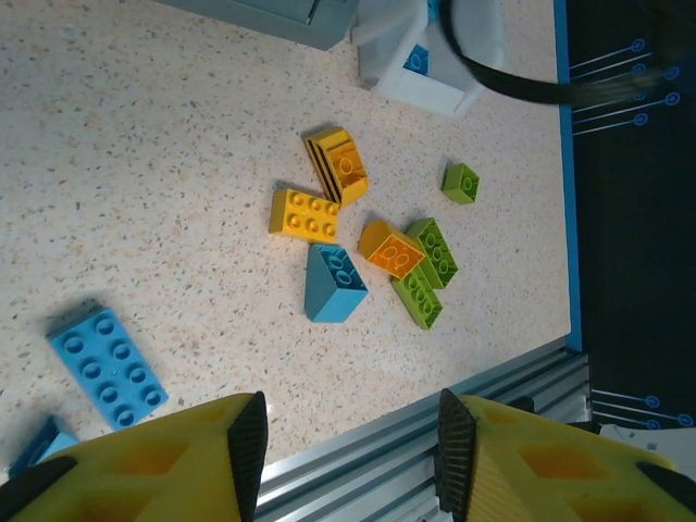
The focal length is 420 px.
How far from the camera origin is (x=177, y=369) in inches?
10.45

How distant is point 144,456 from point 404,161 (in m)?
0.375

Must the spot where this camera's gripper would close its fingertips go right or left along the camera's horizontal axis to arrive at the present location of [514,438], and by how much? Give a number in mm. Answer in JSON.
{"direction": "right", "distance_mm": 26}

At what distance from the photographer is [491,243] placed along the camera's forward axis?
511 mm

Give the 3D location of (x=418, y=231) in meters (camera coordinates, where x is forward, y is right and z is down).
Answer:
(0.395, 0.065, -0.027)

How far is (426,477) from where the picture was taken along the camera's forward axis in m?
0.423

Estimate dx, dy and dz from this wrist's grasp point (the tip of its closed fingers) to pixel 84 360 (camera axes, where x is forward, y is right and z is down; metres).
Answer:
(0.123, -0.137, 0.017)

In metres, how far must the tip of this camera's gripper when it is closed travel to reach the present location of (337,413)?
0.272

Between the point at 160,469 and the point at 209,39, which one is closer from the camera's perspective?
the point at 160,469

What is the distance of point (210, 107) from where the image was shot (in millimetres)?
284

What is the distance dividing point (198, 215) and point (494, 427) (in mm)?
246

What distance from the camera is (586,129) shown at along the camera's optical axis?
68.6 cm

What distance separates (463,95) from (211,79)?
0.237 meters

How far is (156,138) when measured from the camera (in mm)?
260

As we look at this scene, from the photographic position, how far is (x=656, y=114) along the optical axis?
0.615m

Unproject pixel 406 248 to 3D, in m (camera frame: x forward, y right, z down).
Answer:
(0.367, 0.050, -0.010)

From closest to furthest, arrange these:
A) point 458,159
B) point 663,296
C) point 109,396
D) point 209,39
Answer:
1. point 109,396
2. point 209,39
3. point 458,159
4. point 663,296

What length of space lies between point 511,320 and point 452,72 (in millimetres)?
307

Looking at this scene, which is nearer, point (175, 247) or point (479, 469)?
point (479, 469)

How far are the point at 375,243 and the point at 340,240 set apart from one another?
29 millimetres

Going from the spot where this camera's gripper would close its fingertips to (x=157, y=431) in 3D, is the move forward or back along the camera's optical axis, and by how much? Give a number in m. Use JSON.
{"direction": "back", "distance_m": 0.023}

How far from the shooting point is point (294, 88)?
32.9 cm

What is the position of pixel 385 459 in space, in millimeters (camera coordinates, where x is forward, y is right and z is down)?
(386, 34, 182)

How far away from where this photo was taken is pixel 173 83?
26.8 cm

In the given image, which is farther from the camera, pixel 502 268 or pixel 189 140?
pixel 502 268

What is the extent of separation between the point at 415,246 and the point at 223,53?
21.0 cm

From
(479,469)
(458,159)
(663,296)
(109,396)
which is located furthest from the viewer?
(663,296)
